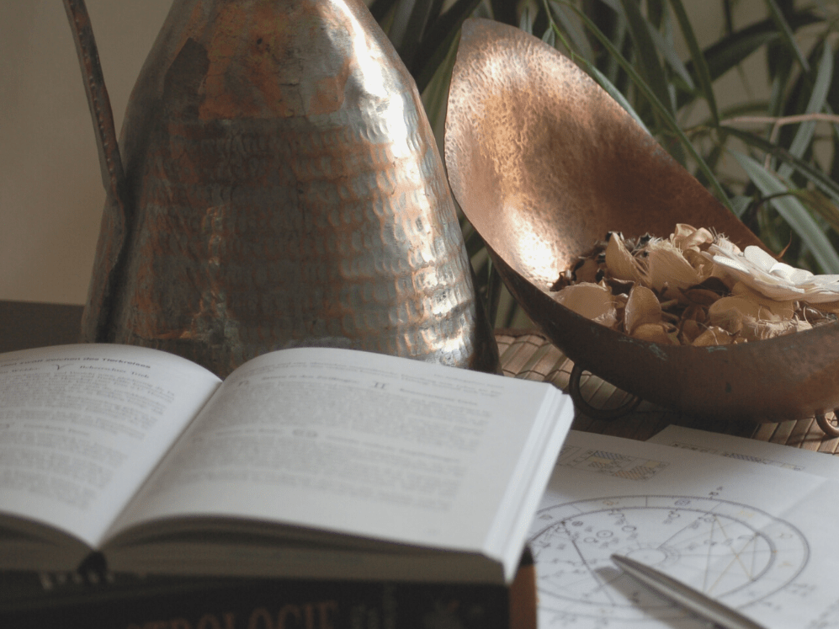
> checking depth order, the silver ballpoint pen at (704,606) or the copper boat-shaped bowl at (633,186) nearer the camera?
silver ballpoint pen
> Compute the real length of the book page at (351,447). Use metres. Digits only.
0.195
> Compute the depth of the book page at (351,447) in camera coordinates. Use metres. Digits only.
0.724
